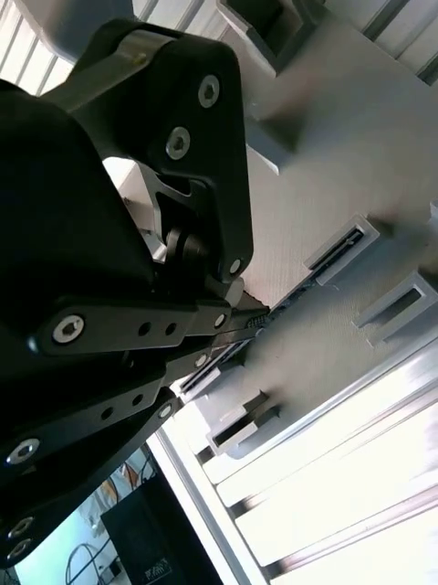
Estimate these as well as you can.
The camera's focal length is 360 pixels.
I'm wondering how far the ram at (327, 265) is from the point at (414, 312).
4.2 centimeters

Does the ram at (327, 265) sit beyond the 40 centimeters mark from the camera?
no

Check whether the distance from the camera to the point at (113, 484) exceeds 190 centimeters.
no

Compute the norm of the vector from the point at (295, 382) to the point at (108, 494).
143.8 centimeters

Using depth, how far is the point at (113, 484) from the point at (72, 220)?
151.5 centimeters

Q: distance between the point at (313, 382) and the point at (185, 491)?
13.3 centimeters

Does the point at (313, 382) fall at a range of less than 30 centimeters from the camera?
yes

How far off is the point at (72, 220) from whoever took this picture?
6.5 centimeters

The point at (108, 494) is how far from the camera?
135.9 centimeters

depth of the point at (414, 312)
15.1 centimeters

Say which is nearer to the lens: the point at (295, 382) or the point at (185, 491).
the point at (295, 382)

